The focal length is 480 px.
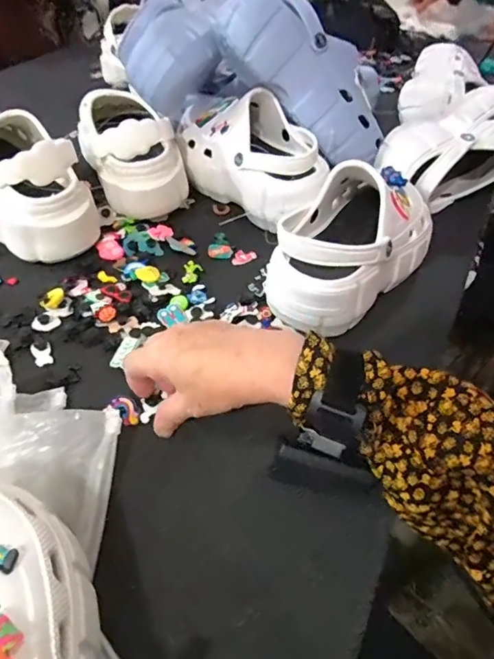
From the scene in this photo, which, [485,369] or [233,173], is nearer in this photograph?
[233,173]

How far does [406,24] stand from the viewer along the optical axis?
4.970 feet

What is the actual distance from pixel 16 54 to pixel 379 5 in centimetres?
91.1

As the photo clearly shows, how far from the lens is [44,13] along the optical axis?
1.274 m

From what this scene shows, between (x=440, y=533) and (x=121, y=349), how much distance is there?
0.293 m

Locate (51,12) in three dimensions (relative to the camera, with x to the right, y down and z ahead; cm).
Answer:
(-52.0, -84.5, 128.0)

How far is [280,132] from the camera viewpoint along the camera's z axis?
0.606 meters

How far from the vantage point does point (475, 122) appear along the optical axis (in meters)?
0.607

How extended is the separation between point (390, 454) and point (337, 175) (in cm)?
28.3

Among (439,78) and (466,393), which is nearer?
(466,393)

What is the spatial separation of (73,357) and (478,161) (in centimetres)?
53.5

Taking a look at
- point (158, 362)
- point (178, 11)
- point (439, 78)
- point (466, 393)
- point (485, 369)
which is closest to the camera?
point (466, 393)

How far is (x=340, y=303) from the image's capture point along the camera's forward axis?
16.37 inches

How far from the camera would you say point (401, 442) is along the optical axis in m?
0.299

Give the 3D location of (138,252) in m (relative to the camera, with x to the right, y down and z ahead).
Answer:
(-0.125, -0.088, 0.550)

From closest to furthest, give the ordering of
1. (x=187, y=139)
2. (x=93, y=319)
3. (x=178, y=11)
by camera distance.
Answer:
(x=93, y=319) < (x=178, y=11) < (x=187, y=139)

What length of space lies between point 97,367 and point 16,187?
218mm

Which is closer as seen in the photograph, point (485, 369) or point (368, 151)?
point (368, 151)

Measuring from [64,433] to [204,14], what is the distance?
20.90 inches

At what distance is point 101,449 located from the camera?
350 millimetres

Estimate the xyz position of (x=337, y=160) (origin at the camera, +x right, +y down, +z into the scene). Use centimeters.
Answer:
(11.0, -20.4, 58.1)

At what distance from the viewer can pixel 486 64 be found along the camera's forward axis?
44.58 inches

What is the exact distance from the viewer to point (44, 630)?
21.8 centimetres
